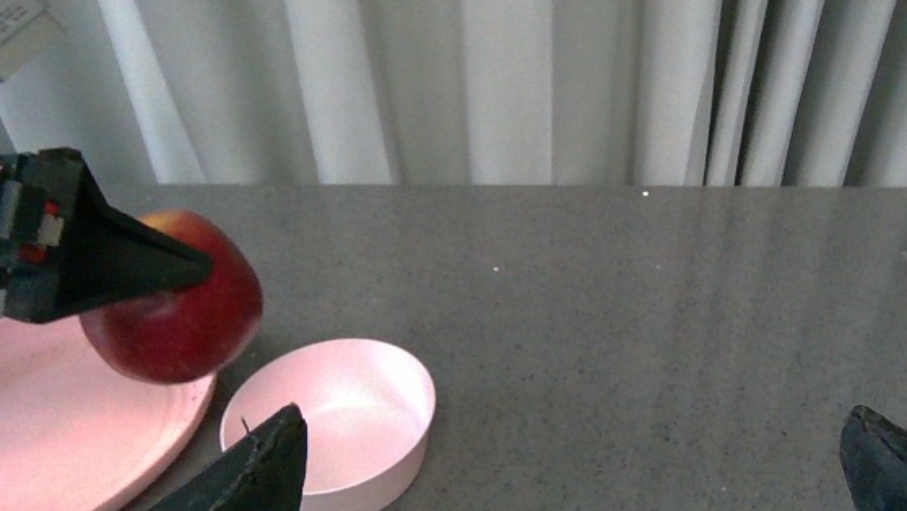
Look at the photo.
(1) To line the hand up with the plate at (88, 433), how far left or right, and how far up or down? (in cm) Answer in a sentence.
Solution: In the plane perpendicular to the gripper's axis, the tool must move to align with the plate at (88, 433) by 28.5 centimeters to the left and 22.1 centimeters down.
(2) Does the bowl at (363, 393) lie on the left-hand or right-hand side of the gripper? Answer in a sentence.
Solution: The lateral correction needed for the bowl at (363, 393) is to the left.
(3) how far is the apple off the gripper centerline, left or right? (in cm) Answer in a sentence.
Solution: The horizontal offset in the image from the tool tip to the apple is 16.6 centimeters to the left.
(4) Along the direction of approach, how far does the apple lie ahead of the tips? (in cm) Answer in a sentence.
Solution: For the fingertips to be even with the apple, the arm must advance 16.8 centimeters.
(5) Measured only along the gripper's pointing direction, how far away from the fingertips is the plate at (88, 433)? (in cm) Answer in a sentence.
Solution: The fingertips would come level with the plate at (88, 433) after a forward move of 22.8 centimeters.
